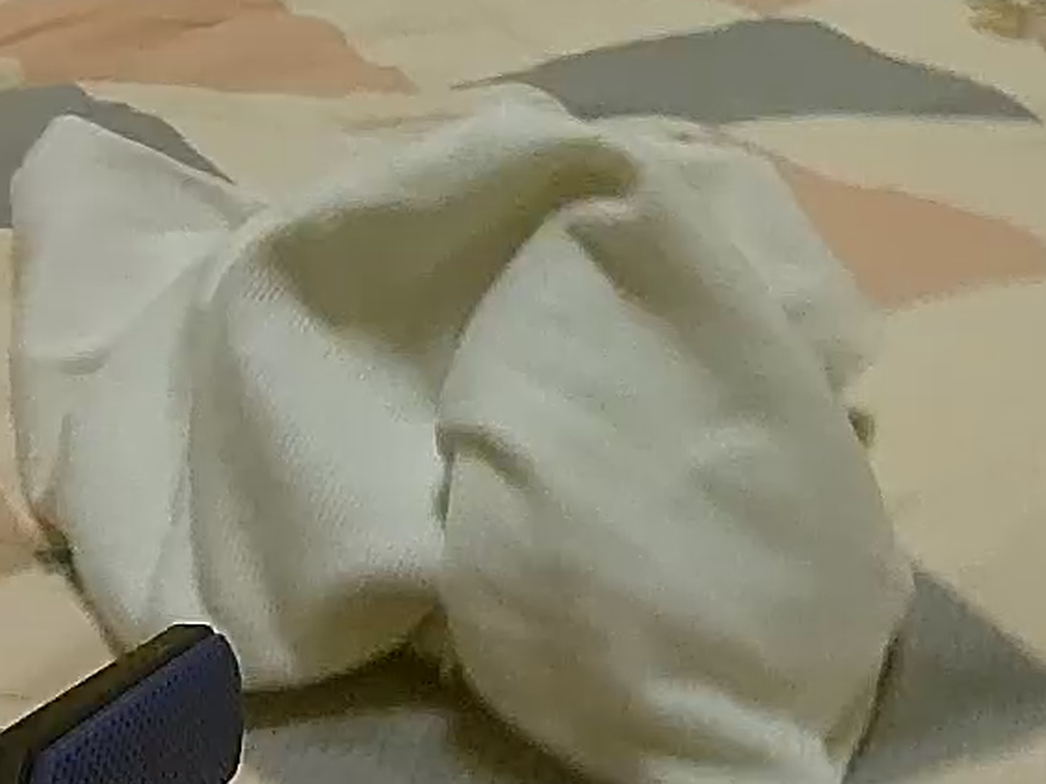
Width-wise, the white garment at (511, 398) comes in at 11 cm.
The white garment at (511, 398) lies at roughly 24 cm from the camera.
